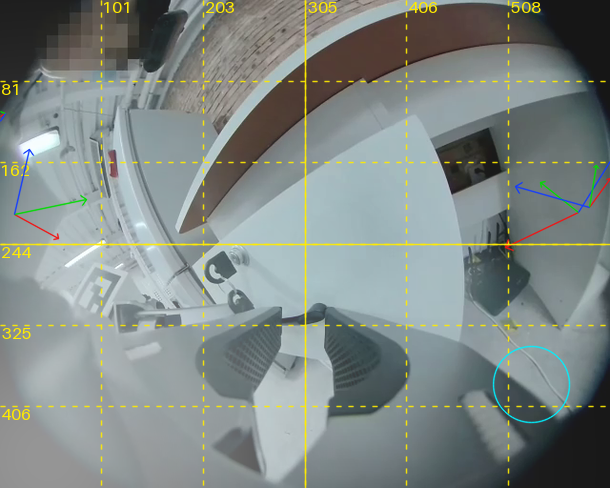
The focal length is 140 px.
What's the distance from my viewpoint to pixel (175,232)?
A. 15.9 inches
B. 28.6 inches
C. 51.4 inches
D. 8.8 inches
A.
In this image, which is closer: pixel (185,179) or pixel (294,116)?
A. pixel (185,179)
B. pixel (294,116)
B.
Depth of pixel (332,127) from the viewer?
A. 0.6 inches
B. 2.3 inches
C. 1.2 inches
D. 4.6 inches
D.
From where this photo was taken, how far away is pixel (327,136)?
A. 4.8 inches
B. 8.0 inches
A.
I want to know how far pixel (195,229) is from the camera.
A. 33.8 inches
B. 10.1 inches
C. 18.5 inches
C.
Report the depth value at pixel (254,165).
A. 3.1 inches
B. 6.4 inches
B.
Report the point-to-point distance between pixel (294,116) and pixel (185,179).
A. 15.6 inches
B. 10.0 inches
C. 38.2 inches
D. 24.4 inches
D.
